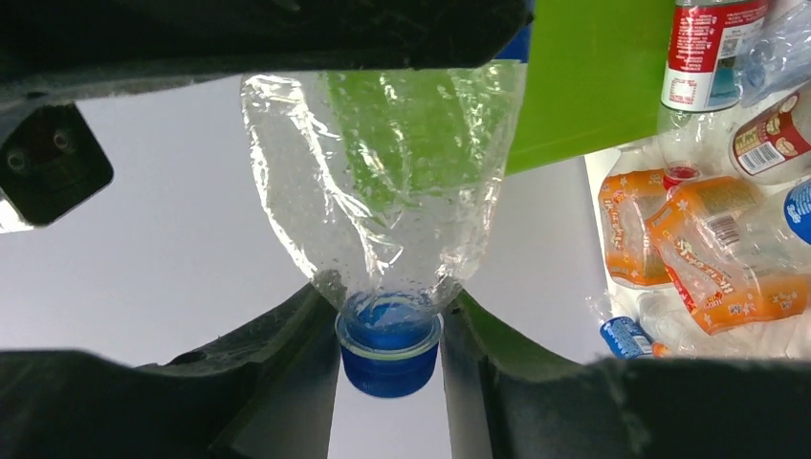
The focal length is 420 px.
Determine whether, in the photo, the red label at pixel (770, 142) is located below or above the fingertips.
Above.
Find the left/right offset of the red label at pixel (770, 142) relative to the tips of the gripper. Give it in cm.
27.6 centimetres right.
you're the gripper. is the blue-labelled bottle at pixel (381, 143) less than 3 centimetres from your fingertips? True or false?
False.
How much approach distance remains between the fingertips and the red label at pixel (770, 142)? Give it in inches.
6.6 inches.
